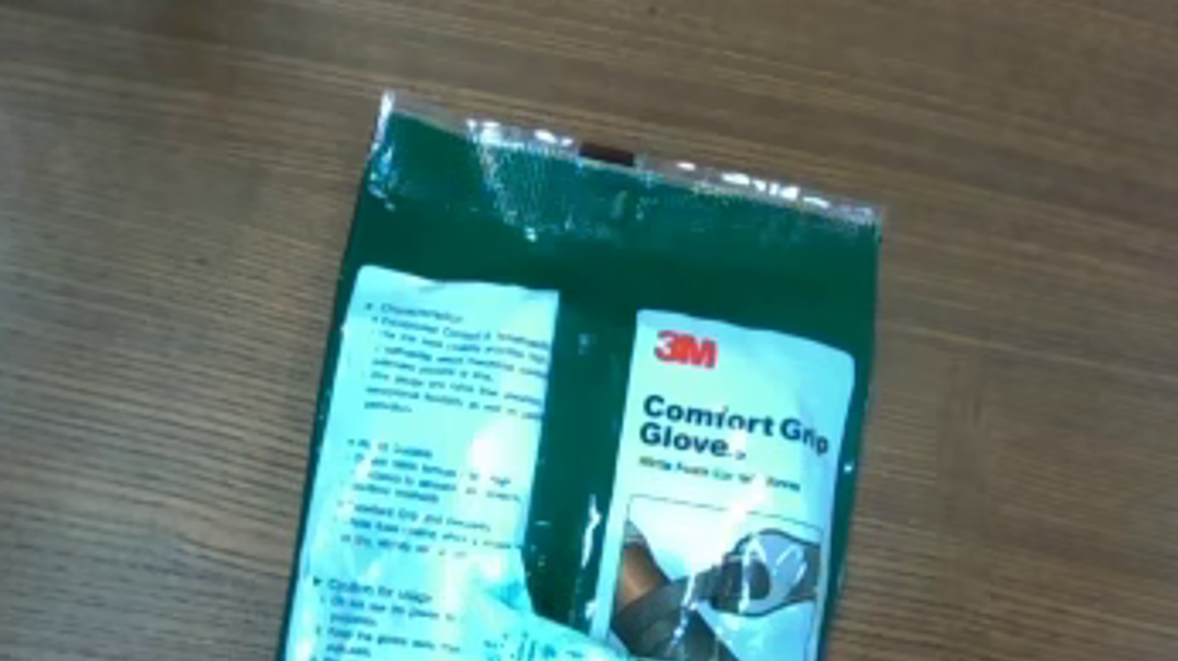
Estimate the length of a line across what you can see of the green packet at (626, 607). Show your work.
Real size ≈ 12.6 cm
Endpoints: (302, 552), (819, 640)
Size in pixels = sqrt((819 - 302)^2 + (640 - 552)^2) = 524 px
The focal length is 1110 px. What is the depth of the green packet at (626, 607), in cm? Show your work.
Distance = focal length * real size / size in pixels = 1110 * 12.6 / 524 = 26.7 cm
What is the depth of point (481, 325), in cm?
27.4
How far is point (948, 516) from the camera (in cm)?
29.3
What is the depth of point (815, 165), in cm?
30.6
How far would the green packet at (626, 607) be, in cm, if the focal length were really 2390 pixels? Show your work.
Distance = focal length * real size / size in pixels = 2390 * 12.6 / 524 = 57.5 cm
